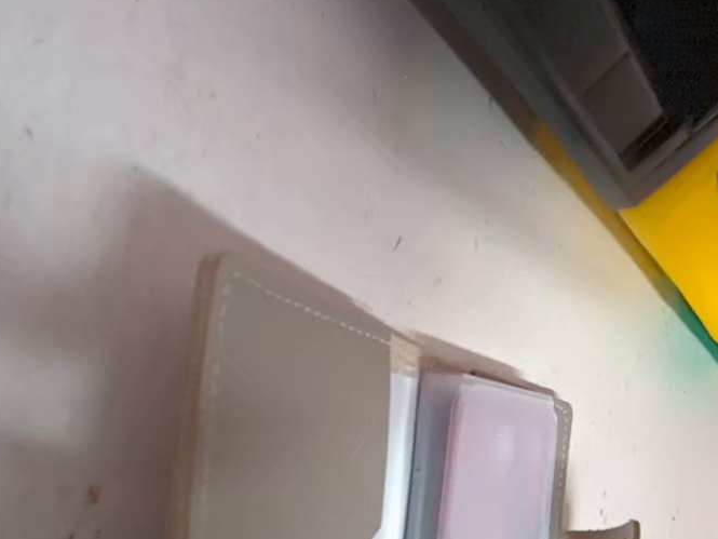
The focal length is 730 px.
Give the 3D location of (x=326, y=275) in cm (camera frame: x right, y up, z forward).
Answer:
(-0.6, -0.2, 16.0)

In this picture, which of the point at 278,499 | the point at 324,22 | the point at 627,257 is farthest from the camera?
the point at 627,257

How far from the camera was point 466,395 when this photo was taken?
17.4 cm

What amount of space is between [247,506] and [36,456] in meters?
0.032

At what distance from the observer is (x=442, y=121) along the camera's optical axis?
0.194 metres

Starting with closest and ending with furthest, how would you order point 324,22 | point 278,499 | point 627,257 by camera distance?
point 278,499, point 324,22, point 627,257

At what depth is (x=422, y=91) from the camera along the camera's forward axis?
187 mm

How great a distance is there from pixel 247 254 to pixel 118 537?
0.053 metres

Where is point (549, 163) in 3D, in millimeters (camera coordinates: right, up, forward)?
(62, 31, 234)

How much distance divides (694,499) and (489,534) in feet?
0.701

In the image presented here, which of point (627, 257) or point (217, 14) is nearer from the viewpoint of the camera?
point (217, 14)

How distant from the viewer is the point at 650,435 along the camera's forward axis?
296 millimetres

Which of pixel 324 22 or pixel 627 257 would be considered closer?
pixel 324 22

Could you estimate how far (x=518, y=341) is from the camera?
21.6 centimetres

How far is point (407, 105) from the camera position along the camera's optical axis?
183 millimetres

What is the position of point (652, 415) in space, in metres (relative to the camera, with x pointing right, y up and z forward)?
(0.130, -0.060, 0.300)

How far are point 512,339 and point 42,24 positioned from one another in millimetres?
139

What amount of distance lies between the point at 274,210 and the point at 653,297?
0.210 metres

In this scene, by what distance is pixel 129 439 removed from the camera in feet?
0.410

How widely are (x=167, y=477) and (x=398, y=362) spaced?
2.31 inches

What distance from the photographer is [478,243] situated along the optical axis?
0.204 meters

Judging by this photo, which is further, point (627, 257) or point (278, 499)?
point (627, 257)

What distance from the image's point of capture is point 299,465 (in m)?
0.132
